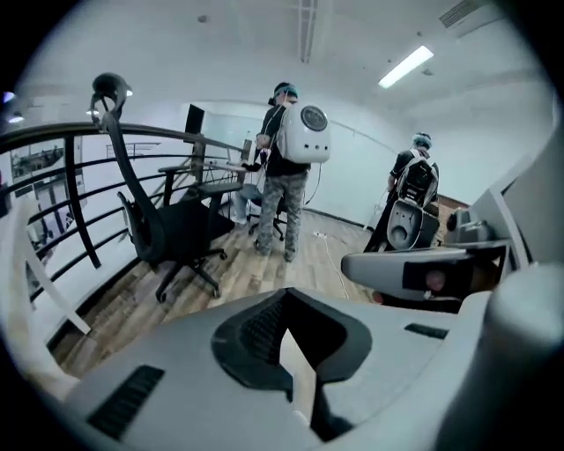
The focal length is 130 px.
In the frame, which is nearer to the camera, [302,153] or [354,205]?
[302,153]

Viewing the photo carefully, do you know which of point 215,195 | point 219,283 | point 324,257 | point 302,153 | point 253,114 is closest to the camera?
point 215,195

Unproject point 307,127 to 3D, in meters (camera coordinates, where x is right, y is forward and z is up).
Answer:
(0.138, 0.720, 0.602)

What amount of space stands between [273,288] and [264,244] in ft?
1.476

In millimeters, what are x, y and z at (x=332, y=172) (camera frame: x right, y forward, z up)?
(1143, 2984, 1240)

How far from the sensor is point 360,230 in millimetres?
3090

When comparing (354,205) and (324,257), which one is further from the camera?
(354,205)

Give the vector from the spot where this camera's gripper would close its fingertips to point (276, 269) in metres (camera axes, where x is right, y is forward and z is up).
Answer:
(-0.090, 1.125, -0.388)

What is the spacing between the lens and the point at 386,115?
2.259 metres

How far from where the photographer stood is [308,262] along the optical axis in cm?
145.7

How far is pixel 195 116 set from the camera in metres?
3.415

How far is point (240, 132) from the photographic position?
419.5 centimetres

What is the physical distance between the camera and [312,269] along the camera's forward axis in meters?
1.365

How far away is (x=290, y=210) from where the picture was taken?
48.62 inches

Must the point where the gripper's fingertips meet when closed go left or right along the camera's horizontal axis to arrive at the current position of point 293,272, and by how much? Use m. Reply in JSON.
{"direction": "right", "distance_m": 0.080}

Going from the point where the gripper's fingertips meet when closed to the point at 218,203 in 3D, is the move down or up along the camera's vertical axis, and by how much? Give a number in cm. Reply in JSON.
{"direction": "up", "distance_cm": 15.6}

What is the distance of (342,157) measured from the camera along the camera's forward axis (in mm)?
2823

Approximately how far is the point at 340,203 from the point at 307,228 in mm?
1481

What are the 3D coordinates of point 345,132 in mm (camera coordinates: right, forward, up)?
(1392, 2593, 2122)

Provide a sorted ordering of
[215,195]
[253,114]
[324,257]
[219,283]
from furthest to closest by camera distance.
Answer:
[253,114] → [324,257] → [219,283] → [215,195]

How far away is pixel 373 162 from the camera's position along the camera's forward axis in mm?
2769

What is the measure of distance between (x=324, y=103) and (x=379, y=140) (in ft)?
5.170

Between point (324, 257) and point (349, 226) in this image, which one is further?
point (349, 226)

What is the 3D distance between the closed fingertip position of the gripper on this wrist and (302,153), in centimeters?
84.5

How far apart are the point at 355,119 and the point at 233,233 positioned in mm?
3538

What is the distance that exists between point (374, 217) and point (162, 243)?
159.53 inches

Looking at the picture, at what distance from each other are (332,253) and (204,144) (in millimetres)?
2259
